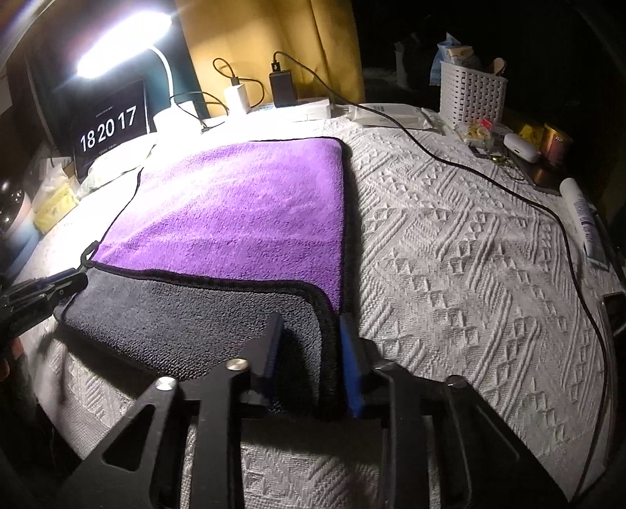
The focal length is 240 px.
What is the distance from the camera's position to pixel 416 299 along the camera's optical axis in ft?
0.455

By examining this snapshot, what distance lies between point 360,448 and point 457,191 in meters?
0.230

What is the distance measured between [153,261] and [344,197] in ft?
0.585

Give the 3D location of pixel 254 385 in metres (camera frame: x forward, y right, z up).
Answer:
(0.069, -0.018, -0.042)

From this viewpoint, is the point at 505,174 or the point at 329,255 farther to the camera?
the point at 505,174

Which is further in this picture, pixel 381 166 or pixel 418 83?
pixel 418 83

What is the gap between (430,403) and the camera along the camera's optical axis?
61 mm

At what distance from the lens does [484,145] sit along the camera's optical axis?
239 millimetres

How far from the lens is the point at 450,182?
213mm

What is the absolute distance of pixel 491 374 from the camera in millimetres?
97

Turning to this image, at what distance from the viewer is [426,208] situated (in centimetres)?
18.9

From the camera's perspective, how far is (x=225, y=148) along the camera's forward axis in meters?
0.295

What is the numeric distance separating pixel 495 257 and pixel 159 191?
36.9 centimetres

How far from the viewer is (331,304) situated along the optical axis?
0.437 ft

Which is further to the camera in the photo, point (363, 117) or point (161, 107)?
point (161, 107)

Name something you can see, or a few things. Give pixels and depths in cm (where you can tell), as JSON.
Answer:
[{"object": "white basket", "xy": [471, 98], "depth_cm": 25.0}, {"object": "lamp", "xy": [121, 43]}, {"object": "tube", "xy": [587, 219]}, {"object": "black cable", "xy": [510, 192]}, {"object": "towel", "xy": [234, 212], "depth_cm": 20.9}]

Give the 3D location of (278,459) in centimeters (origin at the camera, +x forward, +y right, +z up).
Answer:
(8.9, -1.6, -10.3)

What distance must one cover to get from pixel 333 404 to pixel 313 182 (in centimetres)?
18.9
